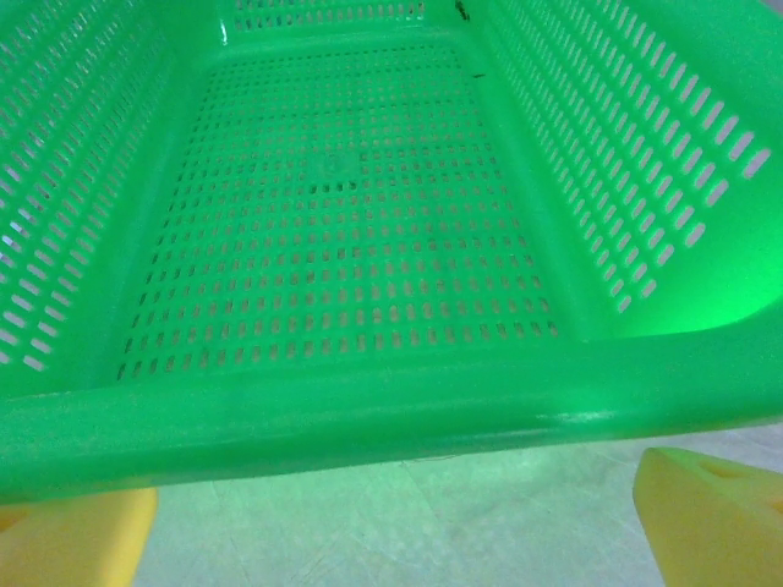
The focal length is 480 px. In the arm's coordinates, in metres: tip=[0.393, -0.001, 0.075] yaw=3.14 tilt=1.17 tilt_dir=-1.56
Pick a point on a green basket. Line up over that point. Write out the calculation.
Green basket: pixel (313, 232)
Spot straight below the gripper: (393, 476)
Offset right in the image ~ -0.038 m
Offset up in the image ~ 0.135 m
Image right, in the arm's axes = (cos(yaw), sin(yaw)) = (cos(3.14), sin(3.14)) = (-1.000, 0.002)
Image up, in the arm's axes = (-sin(yaw), cos(yaw)) = (-0.002, -1.000)
Move = offset right * image right + offset up * image up = -0.038 * (-1.000, 0.002) + 0.135 * (-0.002, -1.000) = (0.038, -0.135) m
Goal = tip + move = (0.393, -0.001) + (0.038, -0.135) = (0.431, -0.136) m
Length of the move = sqrt(0.038**2 + (-0.135)**2) = 0.140 m
Lined up before the move (within 0.02 m)? 0.140 >= 0.02, so no
